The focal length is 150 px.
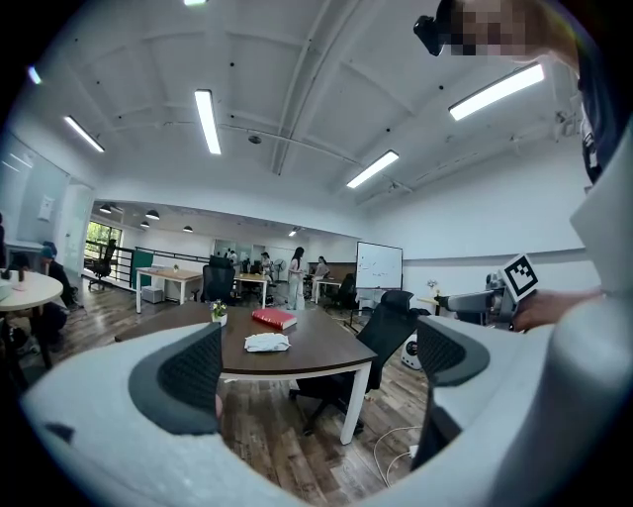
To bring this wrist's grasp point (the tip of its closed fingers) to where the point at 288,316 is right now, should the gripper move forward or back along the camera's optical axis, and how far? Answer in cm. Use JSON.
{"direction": "forward", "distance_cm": 87.2}

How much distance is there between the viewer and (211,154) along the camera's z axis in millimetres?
2879

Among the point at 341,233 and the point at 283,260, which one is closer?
the point at 341,233

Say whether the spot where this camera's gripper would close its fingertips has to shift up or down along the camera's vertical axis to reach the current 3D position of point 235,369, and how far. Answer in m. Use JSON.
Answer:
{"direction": "down", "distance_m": 0.389}

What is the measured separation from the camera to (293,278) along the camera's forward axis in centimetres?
354.6

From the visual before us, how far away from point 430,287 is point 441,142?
8.581ft

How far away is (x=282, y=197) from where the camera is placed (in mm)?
3597

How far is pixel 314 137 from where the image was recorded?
244.2 cm

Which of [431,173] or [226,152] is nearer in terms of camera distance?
[431,173]

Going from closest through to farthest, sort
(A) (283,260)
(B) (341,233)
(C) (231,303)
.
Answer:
(C) (231,303), (B) (341,233), (A) (283,260)

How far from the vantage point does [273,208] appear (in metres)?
3.48

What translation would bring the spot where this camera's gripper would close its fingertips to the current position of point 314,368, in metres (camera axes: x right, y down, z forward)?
(-0.038, 0.428, 0.406)

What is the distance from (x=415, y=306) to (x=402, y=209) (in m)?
2.32

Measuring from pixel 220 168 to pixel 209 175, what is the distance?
316 mm

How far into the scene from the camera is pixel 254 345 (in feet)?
1.89

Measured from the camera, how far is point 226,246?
4.99 metres

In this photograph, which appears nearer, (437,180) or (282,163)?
(437,180)

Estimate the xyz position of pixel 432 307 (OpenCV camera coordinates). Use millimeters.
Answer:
(2150, 1102, 2403)

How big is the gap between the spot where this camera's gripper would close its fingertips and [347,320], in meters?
3.55

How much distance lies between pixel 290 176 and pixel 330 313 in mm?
3758

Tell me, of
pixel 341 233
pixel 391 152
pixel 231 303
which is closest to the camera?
pixel 391 152

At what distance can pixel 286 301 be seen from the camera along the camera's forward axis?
175.24 inches

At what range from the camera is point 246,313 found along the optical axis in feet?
3.42

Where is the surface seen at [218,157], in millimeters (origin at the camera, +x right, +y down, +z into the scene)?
(-2592, -2327, 2955)

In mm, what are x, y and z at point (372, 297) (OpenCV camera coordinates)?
(1203, 1112, 3350)

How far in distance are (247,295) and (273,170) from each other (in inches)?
149.15

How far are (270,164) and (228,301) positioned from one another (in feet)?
10.73
